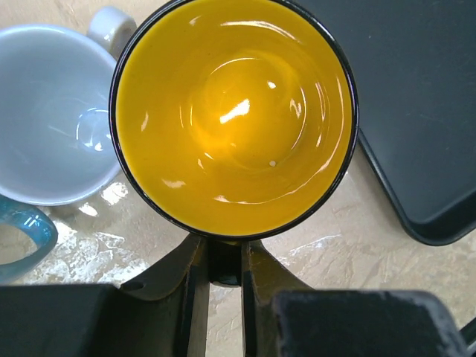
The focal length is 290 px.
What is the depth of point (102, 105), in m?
0.202
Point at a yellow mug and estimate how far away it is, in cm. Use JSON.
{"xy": [234, 111], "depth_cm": 13.2}
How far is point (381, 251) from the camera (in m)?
0.269
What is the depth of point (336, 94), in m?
0.107
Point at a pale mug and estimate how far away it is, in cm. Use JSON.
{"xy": [52, 111], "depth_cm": 18.5}
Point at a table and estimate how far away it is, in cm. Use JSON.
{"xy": [357, 245], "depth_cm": 26.6}
